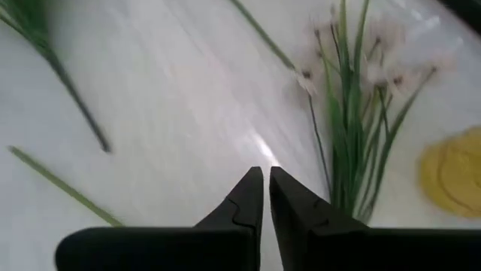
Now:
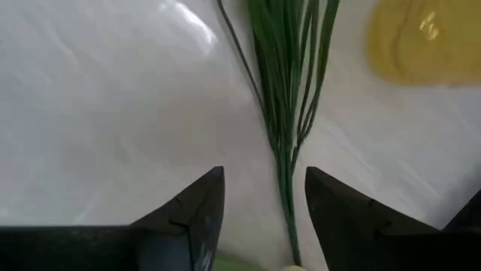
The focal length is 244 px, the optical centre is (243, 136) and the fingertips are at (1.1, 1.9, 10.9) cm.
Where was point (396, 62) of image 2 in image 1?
[446, 192]
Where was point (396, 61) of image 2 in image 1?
[446, 192]
